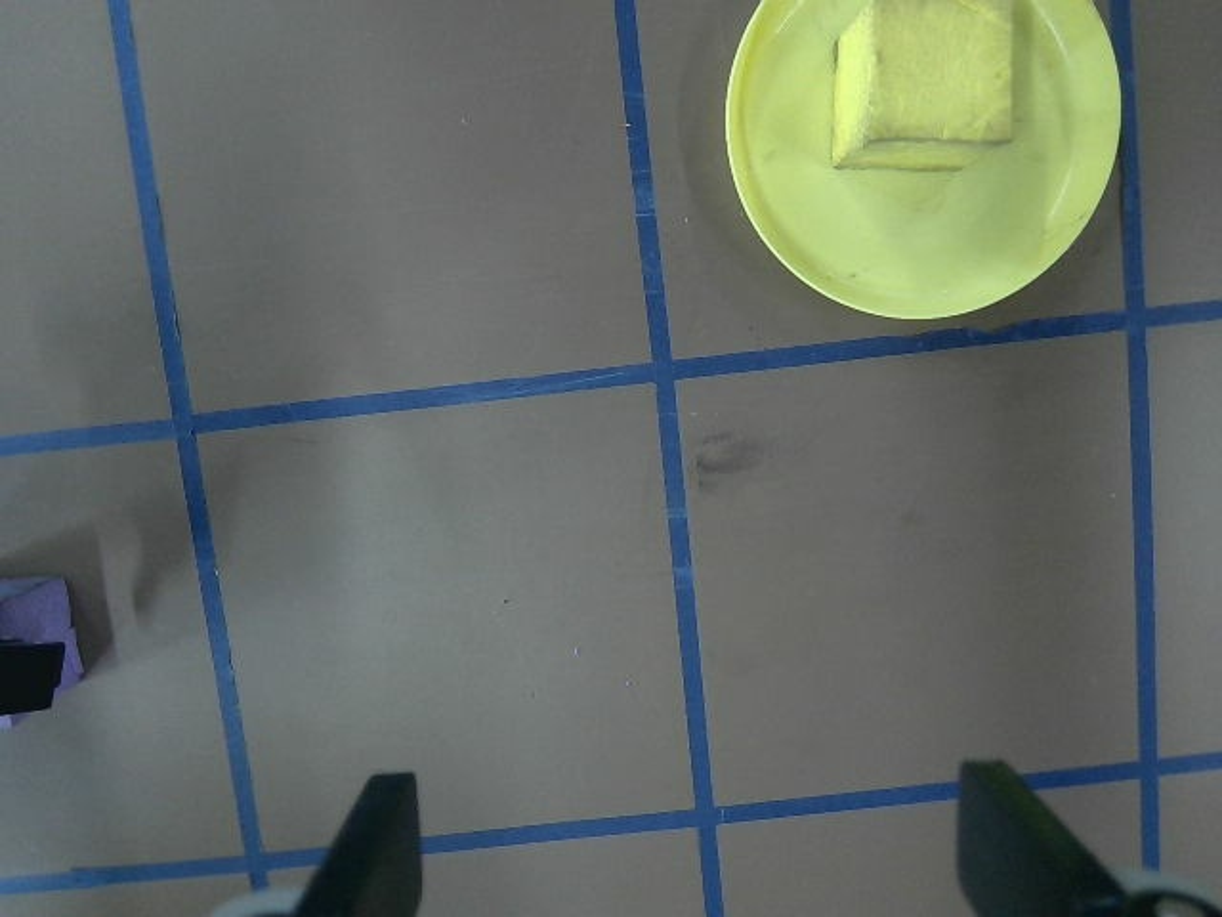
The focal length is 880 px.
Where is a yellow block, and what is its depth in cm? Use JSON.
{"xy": [923, 94], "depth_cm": 36.7}
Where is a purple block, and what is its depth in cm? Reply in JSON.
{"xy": [35, 612], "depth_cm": 43.2}
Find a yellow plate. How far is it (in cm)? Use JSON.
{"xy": [898, 243], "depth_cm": 43.3}
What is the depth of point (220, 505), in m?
0.453
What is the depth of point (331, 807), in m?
0.475
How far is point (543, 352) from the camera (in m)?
0.443
